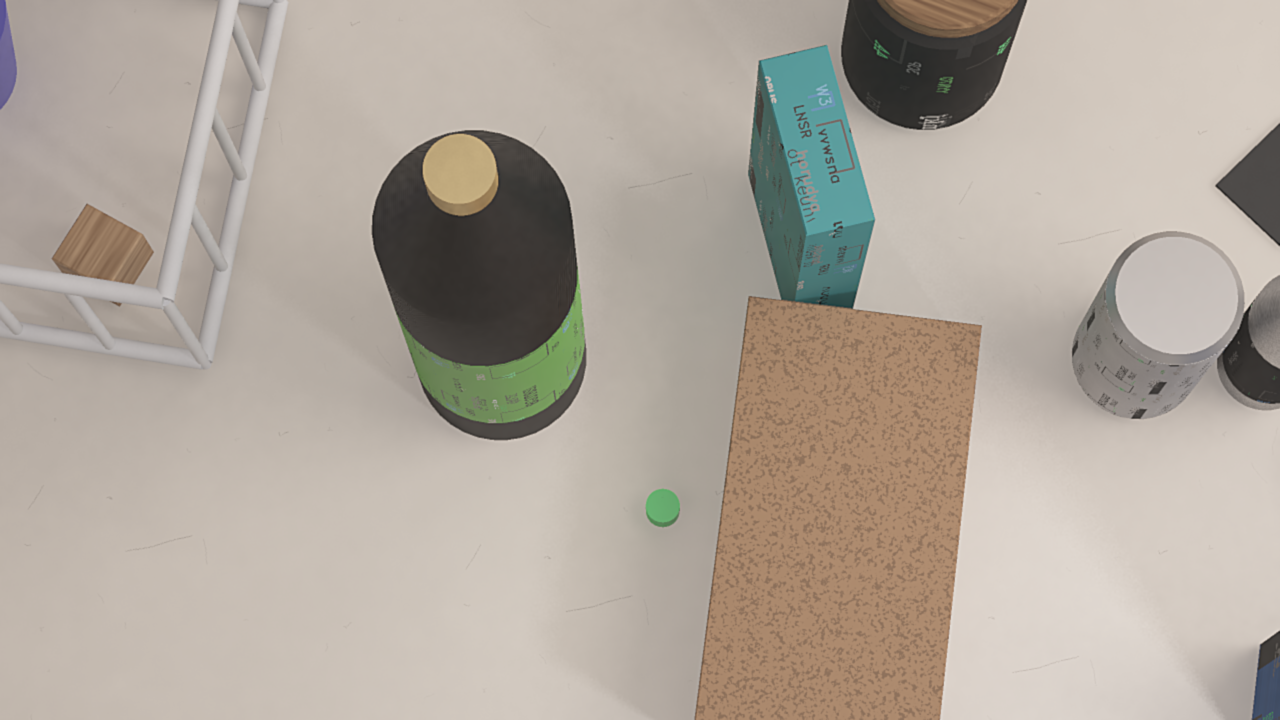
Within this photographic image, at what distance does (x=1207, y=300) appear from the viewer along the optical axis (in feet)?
4.332

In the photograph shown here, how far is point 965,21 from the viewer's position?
4.369 feet

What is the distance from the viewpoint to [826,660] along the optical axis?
1339mm

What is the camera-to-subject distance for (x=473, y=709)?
1.397 metres

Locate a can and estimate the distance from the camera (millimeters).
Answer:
[1157, 324], 1318 millimeters

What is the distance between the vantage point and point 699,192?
1.464 meters

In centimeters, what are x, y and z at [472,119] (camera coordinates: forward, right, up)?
(147.4, -8.9, 12.7)

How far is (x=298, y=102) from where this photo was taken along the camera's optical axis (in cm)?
147.8

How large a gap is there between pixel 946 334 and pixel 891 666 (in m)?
0.168

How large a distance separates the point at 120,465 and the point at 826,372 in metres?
0.366

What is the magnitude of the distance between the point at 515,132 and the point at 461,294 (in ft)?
0.966

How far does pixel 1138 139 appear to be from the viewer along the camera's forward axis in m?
1.469

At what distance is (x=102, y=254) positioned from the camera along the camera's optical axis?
1.422 meters

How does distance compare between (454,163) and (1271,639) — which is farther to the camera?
(1271,639)

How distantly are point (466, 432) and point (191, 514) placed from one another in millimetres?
146

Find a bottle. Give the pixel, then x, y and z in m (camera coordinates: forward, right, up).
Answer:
(484, 281), at (1.188, -0.066, 0.033)

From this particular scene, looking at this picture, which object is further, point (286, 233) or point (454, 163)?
point (286, 233)

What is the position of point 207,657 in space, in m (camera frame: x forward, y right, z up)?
(1.405, -0.218, -0.150)

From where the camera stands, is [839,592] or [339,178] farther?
[339,178]
